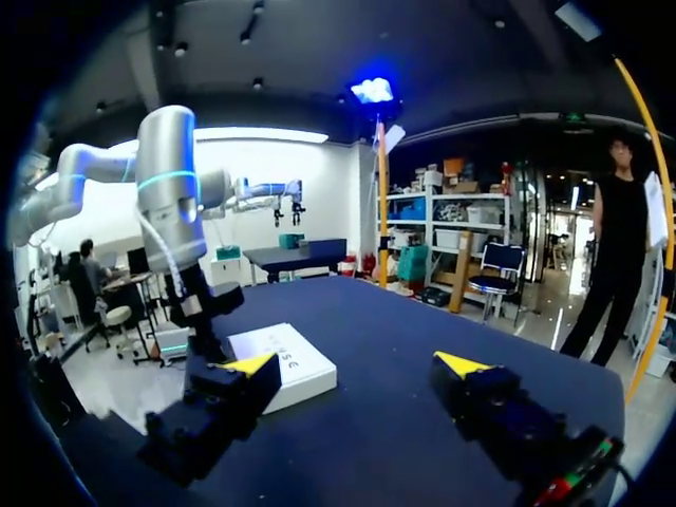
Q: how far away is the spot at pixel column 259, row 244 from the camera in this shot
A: Depth: 312.3 centimetres.
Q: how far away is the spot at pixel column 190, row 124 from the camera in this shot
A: Depth: 19.5 centimetres.
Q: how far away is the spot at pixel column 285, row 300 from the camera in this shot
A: Depth: 75.8 centimetres.
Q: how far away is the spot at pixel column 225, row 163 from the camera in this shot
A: Depth: 262.6 centimetres.
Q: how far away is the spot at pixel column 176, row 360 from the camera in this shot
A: Depth: 134.6 centimetres.
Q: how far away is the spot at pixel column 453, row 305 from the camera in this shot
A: Depth: 238.5 centimetres.
